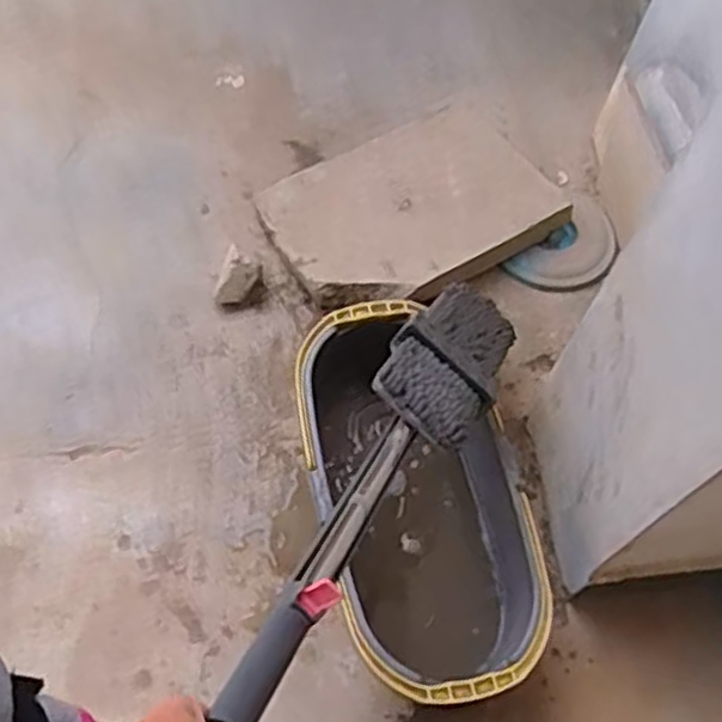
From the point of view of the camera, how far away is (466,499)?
1194mm

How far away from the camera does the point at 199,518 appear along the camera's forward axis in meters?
1.23

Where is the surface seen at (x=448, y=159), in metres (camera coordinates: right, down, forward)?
(0.157, -0.360, 1.518)

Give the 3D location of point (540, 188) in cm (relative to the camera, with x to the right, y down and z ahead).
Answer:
(31.1, -29.8, 147.2)

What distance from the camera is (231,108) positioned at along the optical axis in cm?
166.9

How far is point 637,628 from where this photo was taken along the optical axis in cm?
116.3

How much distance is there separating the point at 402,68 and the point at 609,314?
2.979 feet

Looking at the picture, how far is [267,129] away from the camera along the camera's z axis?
1.64 metres

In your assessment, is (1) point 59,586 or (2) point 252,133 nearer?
(1) point 59,586

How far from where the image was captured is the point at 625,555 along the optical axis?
1027 millimetres

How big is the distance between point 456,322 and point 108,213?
28.64 inches

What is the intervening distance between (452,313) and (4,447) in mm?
695

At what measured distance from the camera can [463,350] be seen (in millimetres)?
1070

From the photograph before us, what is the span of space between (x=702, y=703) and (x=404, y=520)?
456 mm

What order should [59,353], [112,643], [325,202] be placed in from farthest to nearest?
1. [325,202]
2. [59,353]
3. [112,643]

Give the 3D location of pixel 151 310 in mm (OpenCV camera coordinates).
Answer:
(-346, -84, 1382)

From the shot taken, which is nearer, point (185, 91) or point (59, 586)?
point (59, 586)

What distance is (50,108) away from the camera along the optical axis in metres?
1.62

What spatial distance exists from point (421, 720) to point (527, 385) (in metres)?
0.53

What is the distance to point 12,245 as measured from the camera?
146.1 cm

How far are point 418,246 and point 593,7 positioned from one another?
75.3cm

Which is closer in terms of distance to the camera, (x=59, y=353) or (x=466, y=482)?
(x=466, y=482)

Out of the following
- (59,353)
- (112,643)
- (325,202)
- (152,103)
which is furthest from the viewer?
(152,103)
